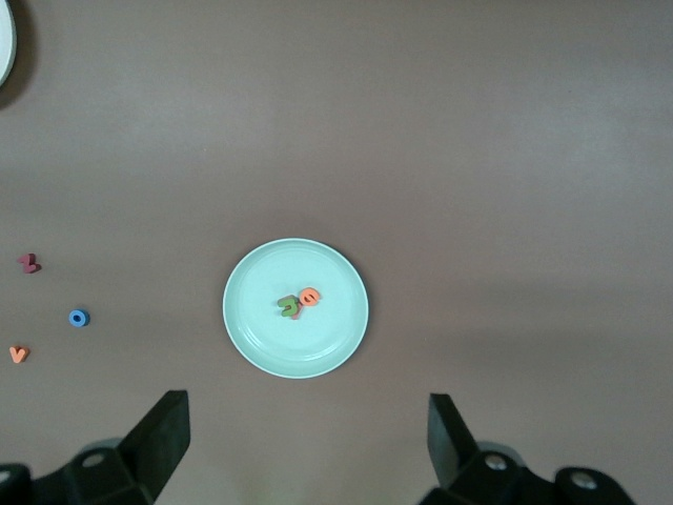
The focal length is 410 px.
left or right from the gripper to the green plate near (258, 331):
left
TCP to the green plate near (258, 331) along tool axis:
41 cm
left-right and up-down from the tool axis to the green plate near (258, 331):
10 cm to the left, 10 cm down
